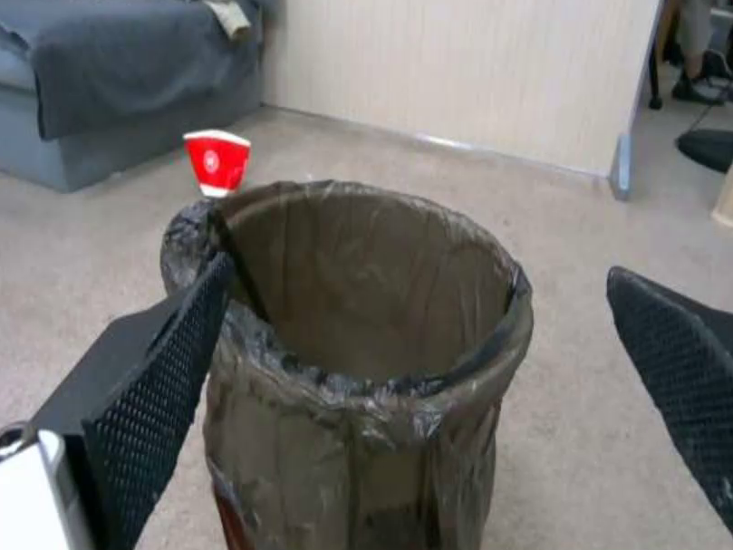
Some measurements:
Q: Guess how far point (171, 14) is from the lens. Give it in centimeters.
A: 113.4 cm, roughly.
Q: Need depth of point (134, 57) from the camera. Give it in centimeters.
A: Approximately 104.1 cm.
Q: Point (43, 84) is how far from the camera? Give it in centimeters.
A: It's roughly 87.8 cm from the lens.
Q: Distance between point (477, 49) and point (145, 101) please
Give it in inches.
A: 36.0 in or so.
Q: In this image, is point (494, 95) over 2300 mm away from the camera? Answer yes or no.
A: no
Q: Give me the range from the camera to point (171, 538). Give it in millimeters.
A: Roughly 423 mm.
